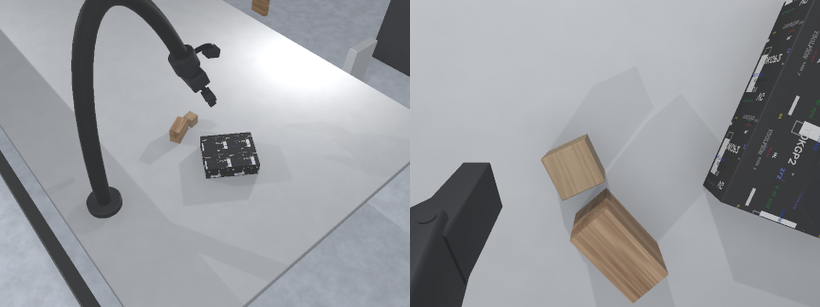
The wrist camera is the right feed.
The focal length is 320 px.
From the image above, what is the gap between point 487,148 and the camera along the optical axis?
244mm

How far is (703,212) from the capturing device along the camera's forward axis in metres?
0.261

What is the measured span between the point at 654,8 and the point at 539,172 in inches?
5.85

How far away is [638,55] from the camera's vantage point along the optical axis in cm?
23.5

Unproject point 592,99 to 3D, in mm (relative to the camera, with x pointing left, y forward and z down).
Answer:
(17, 240, -40)

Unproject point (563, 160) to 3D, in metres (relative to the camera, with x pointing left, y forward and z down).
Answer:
(0.034, 0.215, 0.005)

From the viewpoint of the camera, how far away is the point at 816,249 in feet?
0.890

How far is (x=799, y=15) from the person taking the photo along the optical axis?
0.202 metres

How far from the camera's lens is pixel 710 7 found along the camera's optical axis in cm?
23.1

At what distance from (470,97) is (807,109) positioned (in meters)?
0.234

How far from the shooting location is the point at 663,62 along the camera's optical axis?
0.237m

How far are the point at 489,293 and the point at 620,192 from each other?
0.137m

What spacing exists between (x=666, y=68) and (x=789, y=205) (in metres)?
0.131

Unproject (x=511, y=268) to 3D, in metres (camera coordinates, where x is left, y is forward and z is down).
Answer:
(0.084, 0.263, 0.093)

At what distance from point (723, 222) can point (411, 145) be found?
0.249 m

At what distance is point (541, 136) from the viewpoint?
0.244 metres

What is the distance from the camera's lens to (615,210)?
22.2cm
